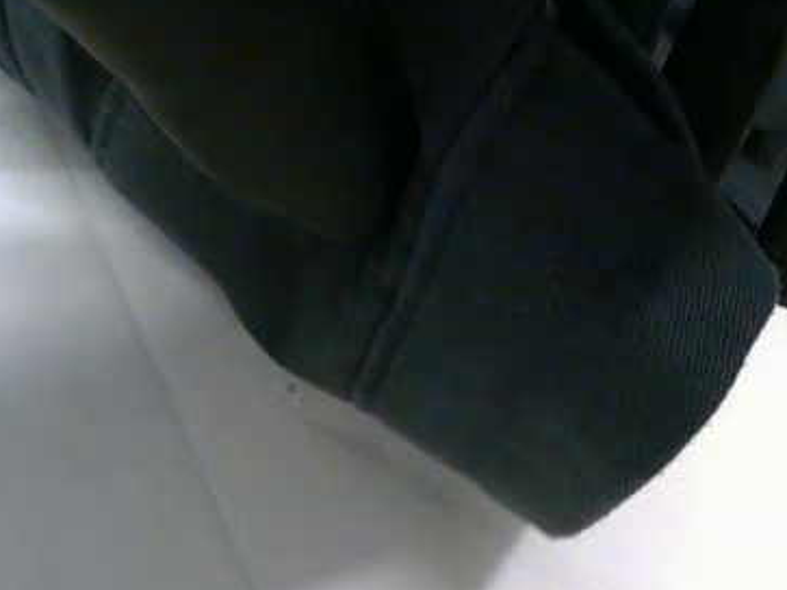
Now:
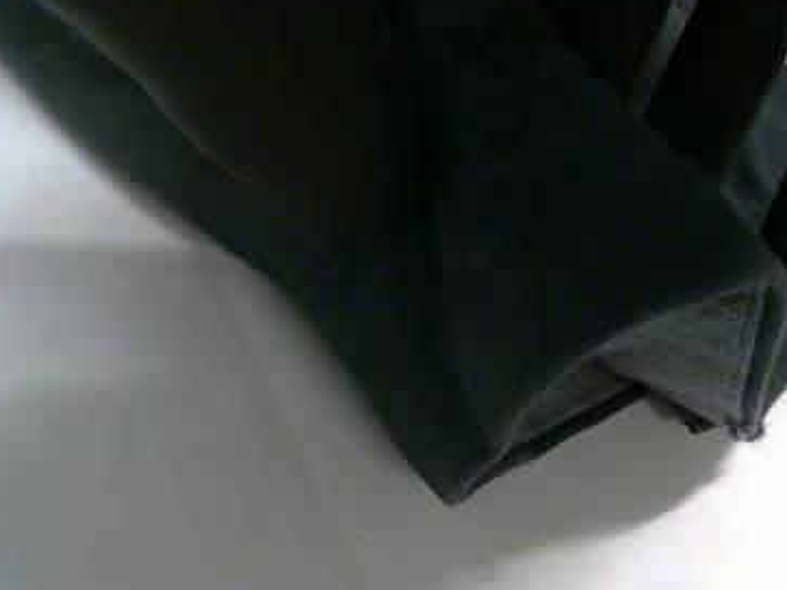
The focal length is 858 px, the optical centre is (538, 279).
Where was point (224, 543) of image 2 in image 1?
[43, 363]
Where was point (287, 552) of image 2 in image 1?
[99, 371]
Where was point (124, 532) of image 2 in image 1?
out of view
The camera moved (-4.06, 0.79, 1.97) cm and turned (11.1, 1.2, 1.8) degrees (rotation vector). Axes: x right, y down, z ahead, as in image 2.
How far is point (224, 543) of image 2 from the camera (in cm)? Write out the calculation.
Same point in image 1: (43, 363)
Lens distortion: small
With the camera's turn undone = (43, 363) rotated by (-11.1, -1.2, -1.8) degrees = (3, 555)
Disparity in x = 3 - 224 = -221 px
Pixels from centre = 3 - 538 = -535 px
Depth = (focal length · move right - pixels from centre · move ahead) / disparity = (858 · (-4.06) - (-535) · 1.97) / (-221) = (-3483.48 - (-1053.95)) / (-221) = -2429.53 / (-221) = 11.0 cm
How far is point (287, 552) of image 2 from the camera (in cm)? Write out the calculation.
Same point in image 1: (99, 371)
Lens distortion: small
With the camera's turn undone = (99, 371) rotated by (-11.1, -1.2, -1.8) degrees = (63, 562)
Disparity in x = 63 - 287 = -224 px
Pixels from centre = 63 - 538 = -475 px
Depth = (focal length · move right - pixels from centre · move ahead) / disparity = (858 · (-4.06) - (-475) · 1.97) / (-224) = (-3483.48 - (-935.75)) / (-224) = -2547.73 / (-224) = 11.4 cm
